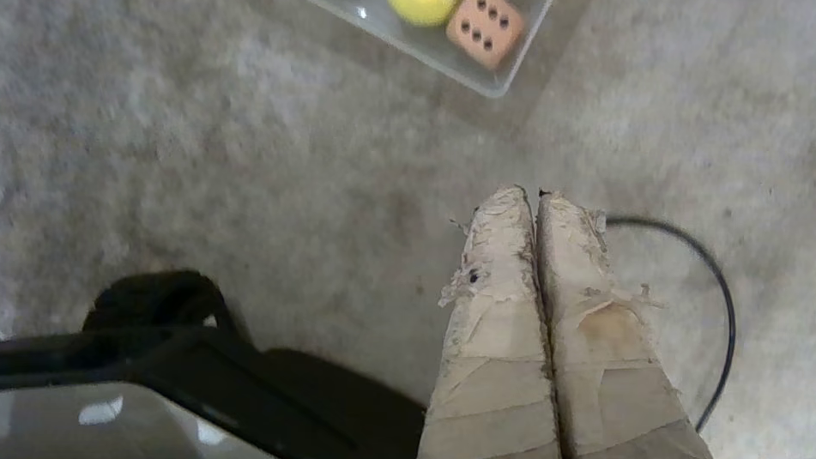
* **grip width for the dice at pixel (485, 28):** 5.1cm.
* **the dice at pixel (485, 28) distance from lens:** 42.0cm.
